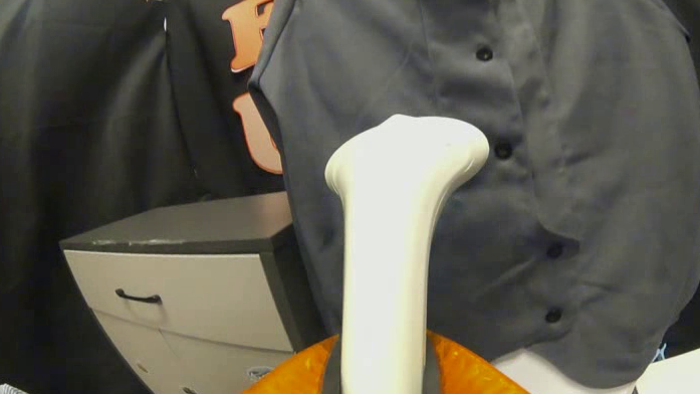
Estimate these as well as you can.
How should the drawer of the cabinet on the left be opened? Grasp the dark handle on its front and pull it steadily outward.
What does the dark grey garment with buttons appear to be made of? Woven fabric
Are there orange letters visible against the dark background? Yes, orange letters are visible against the dark background.
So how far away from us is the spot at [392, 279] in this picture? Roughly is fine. In this image, the depth of the spot at [392, 279] is roughly 0.11 m.
